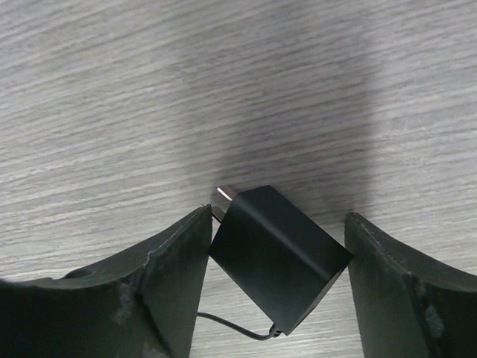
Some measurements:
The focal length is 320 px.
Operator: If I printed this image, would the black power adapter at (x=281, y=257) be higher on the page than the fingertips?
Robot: No.
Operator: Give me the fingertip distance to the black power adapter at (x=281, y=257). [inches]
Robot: It's 1.2 inches.
